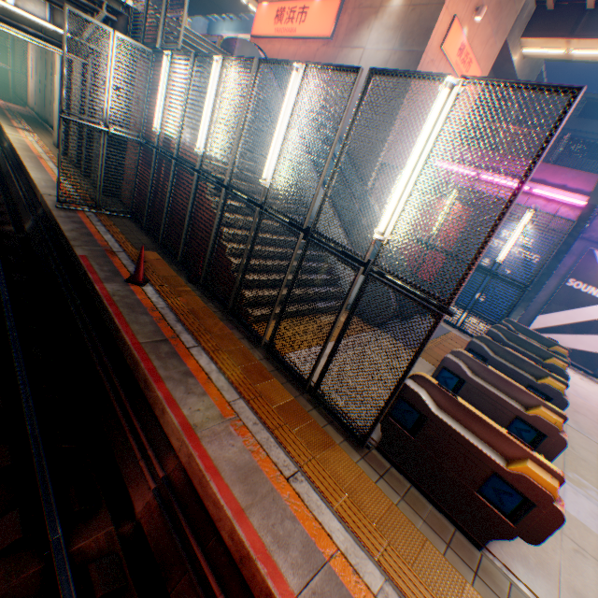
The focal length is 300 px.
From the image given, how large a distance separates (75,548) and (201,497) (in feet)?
4.82

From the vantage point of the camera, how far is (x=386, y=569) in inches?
126

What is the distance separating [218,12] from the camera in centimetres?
2902

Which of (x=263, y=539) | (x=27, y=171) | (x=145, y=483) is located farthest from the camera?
(x=27, y=171)

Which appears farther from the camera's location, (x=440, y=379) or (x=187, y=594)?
(x=440, y=379)

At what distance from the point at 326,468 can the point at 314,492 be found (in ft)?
1.38

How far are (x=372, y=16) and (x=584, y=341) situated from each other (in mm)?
16431

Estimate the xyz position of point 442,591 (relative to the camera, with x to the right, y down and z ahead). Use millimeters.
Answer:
(1533, 3130, 3195)

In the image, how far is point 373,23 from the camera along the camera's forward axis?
1309 cm

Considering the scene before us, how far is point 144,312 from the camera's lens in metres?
5.78

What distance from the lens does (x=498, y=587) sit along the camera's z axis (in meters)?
3.45

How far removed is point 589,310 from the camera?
39.3 feet

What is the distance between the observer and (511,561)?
12.4 feet

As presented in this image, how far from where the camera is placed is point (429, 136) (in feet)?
11.8

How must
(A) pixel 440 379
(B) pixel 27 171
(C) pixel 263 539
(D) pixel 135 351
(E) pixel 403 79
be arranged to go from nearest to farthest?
(C) pixel 263 539
(E) pixel 403 79
(D) pixel 135 351
(A) pixel 440 379
(B) pixel 27 171

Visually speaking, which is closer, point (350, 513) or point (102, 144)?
point (350, 513)

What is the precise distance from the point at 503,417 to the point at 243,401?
4479 millimetres

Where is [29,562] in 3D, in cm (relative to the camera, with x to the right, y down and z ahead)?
(-289, 283, 321)

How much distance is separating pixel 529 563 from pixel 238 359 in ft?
16.2

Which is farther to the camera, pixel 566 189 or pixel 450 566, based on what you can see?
pixel 566 189

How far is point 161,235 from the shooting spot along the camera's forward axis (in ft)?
28.7

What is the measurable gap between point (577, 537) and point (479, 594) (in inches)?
99.0

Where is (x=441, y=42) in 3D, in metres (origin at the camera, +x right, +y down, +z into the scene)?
(5.79, -10.41, 12.14)
